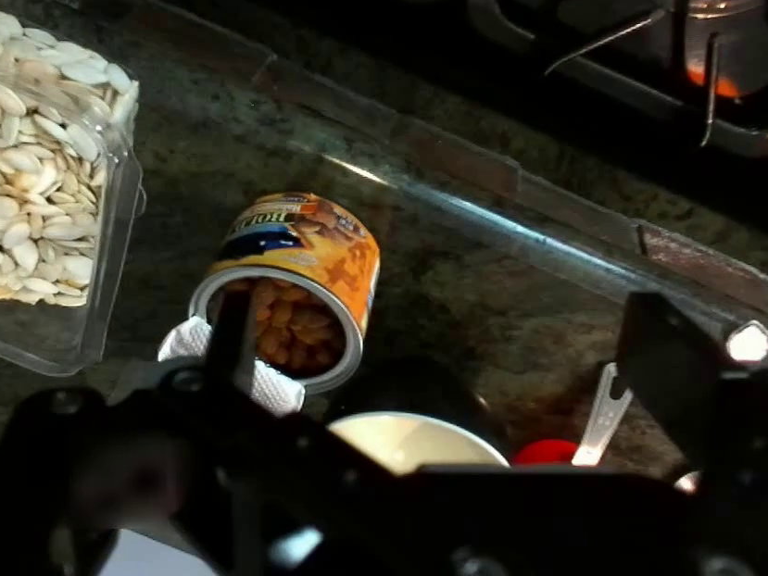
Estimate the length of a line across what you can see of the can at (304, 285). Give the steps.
Physical size ≈ 8.1 cm
Edges: (226, 235), (367, 326)
Size in pixels = √((367 - 226)² + (326 - 235)²) = 168 px
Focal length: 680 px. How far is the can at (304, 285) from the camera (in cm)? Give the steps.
Distance = focal length · physical size / size in pixels = 680 · 8.1 / 168 = 32.8 cm
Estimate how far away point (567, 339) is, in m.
0.37
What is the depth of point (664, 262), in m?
0.47
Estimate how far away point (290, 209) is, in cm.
33.0
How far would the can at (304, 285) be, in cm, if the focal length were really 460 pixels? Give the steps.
Distance = focal length · physical size / size in pixels = 460 · 8.1 / 168 = 22.2 cm
